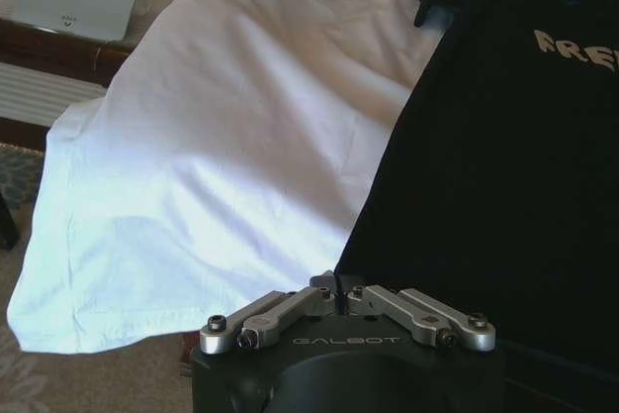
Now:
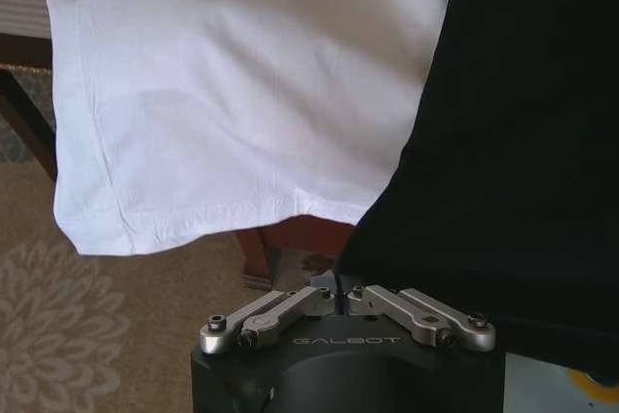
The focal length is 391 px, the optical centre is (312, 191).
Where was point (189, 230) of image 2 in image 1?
[136, 331]
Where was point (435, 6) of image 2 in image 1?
[360, 167]
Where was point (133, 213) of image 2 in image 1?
[88, 316]
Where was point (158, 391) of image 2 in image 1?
out of view
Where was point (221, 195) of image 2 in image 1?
[172, 304]
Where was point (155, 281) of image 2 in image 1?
[85, 364]
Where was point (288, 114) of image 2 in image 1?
[237, 244]
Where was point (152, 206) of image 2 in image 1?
[107, 310]
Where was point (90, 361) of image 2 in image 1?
out of view
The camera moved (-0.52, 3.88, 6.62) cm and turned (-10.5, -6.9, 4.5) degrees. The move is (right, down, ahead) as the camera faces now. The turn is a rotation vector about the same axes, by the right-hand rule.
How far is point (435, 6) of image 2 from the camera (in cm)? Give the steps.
Match in image 1: (360, 167)
Lens distortion: small
With the camera's turn undone = (360, 167) rotated by (10.5, 6.9, -4.5) degrees = (406, 86)
Shift in y = 86 − 6 = 80 px
Pixels from centre = 86 − 191 = -105 px
Depth = (focal length × move down − pixels from centre × move ahead) ÷ shift = (391 × 3.88 − (-105) × 6.62) ÷ 80 = (1517.08 − (-695.1)) ÷ 80 = 2212.18 ÷ 80 = 27.7 cm
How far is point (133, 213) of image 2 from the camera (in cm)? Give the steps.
Match in image 1: (88, 316)
Lens distortion: small
With the camera's turn undone = (88, 316) rotated by (10.5, 6.9, -4.5) degrees = (161, 250)
Shift in y = 250 − 213 = 37 px
Pixels from centre = 250 − 191 = 59 px
Depth = (focal length × move down − pixels from centre × move ahead) ÷ shift = (391 × 3.88 − 59 × 6.62) ÷ 37 = (1517.08 − 390.58) ÷ 37 = 1126.5 ÷ 37 = 30.4 cm
